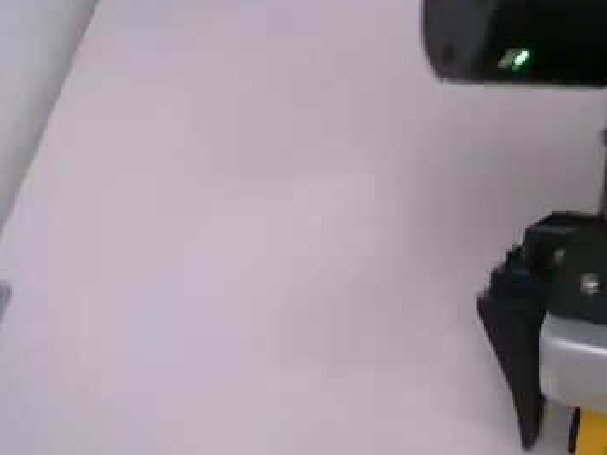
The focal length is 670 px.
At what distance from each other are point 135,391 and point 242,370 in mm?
68

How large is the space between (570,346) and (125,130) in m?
0.36

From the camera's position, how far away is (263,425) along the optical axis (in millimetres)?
345

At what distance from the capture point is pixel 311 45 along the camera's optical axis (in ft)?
1.48

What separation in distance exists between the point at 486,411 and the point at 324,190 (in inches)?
6.11

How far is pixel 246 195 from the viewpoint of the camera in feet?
1.36

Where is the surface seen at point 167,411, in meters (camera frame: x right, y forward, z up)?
(-0.076, 0.368, -0.103)

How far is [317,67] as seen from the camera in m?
0.44

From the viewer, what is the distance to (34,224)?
18.49 inches

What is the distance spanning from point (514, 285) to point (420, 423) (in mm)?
103

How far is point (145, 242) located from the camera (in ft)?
1.40

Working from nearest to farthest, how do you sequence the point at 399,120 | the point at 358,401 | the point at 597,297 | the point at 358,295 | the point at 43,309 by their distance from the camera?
the point at 597,297 < the point at 358,401 < the point at 358,295 < the point at 399,120 < the point at 43,309

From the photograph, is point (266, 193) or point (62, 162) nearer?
point (266, 193)

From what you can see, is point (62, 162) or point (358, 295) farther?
point (62, 162)

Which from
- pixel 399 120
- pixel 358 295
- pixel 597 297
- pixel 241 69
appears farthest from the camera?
pixel 241 69

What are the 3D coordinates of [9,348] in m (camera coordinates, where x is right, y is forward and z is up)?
(-0.193, 0.428, -0.080)

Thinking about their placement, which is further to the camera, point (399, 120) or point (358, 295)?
point (399, 120)

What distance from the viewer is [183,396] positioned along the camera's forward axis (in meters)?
0.37

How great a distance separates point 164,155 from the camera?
17.85 inches

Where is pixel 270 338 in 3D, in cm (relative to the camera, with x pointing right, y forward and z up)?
(-1.9, 36.6, -6.1)

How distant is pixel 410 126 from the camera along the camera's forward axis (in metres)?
0.40

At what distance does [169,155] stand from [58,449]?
19.8 centimetres

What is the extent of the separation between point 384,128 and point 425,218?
0.220 ft
